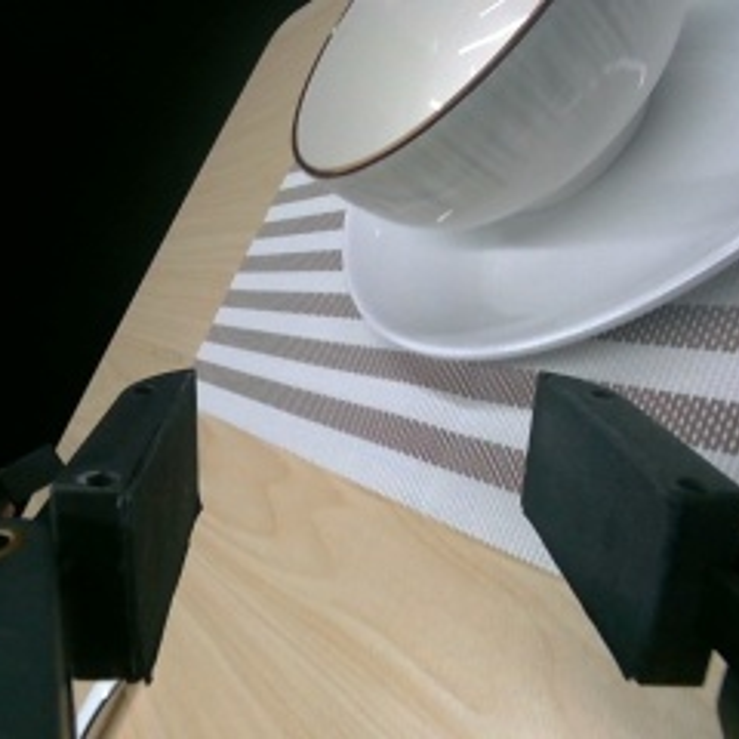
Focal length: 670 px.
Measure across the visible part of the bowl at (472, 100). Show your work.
Real size ≈ 10.2 cm
Edge pixels: (297, 113), (642, 113)
Size in the image = 642 − 297 = 345 px
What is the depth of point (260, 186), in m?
0.44
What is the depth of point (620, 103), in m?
0.15
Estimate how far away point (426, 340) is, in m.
0.20
